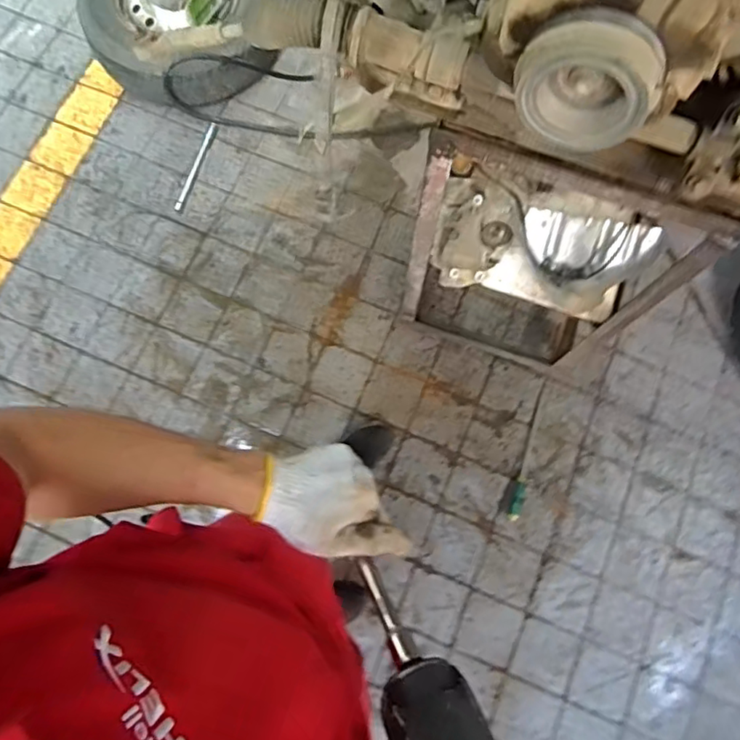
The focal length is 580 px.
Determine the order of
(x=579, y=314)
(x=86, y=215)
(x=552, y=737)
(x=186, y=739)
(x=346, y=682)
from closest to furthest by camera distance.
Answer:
(x=186, y=739) → (x=346, y=682) → (x=579, y=314) → (x=552, y=737) → (x=86, y=215)

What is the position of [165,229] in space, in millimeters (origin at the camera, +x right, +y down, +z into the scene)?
(-627, -431, 1763)

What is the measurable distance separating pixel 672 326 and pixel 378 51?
4.420ft

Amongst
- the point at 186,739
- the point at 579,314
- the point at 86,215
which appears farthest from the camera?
the point at 86,215

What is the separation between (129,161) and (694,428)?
1881 mm

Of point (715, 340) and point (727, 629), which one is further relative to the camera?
point (715, 340)

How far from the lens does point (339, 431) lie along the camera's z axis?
161.6cm

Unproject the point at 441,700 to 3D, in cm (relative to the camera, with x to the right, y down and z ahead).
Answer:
(5.1, 23.5, 40.9)

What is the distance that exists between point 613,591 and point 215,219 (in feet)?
5.097

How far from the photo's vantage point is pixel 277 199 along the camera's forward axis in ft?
5.831

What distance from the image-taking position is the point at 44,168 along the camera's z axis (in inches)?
71.31

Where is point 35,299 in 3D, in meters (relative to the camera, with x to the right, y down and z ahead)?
(-0.982, -0.206, 1.691)

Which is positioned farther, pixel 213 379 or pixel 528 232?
pixel 213 379

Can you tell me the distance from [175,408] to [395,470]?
2.091 feet

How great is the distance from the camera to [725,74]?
2.403 ft

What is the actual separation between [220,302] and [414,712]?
4.758ft

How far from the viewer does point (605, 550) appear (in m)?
1.541

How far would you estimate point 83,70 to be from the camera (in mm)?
1900

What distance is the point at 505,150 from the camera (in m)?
0.844

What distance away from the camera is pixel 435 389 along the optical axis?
1634mm

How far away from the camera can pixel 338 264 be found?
1.738 meters

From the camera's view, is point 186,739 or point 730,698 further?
point 730,698

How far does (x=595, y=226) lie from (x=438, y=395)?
61.1cm
